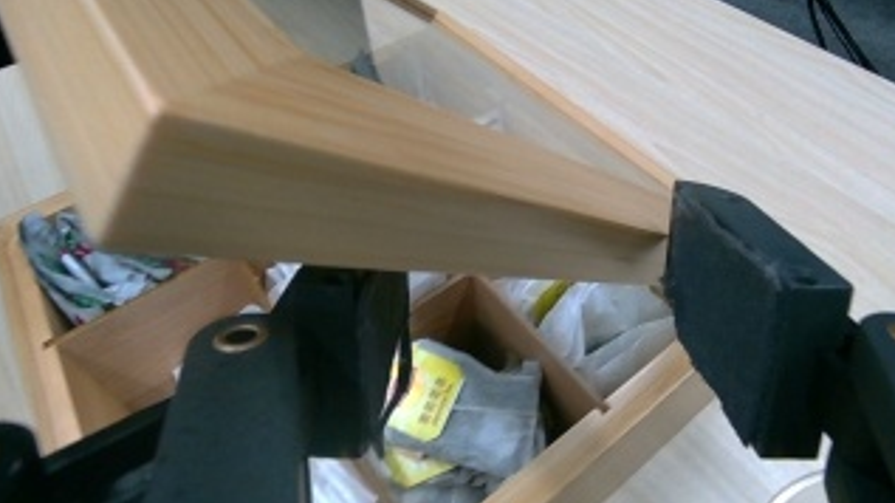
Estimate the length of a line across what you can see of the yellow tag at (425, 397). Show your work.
Real size ≈ 2.8 cm
Edge pixels: (409, 435), (442, 357)
Apparent size = √((442 - 409)² + (435 - 357)²) = 85 px
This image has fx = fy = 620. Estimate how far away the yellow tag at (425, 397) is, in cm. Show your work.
Depth = focal length · real size / apparent size = 620 · 2.8 / 85 = 20.4 cm
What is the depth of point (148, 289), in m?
0.235
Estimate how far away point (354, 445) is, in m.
0.075
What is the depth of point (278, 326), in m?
0.068
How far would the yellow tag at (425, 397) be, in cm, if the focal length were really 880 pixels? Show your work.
Depth = focal length · real size / apparent size = 880 · 2.8 / 85 = 29.0 cm
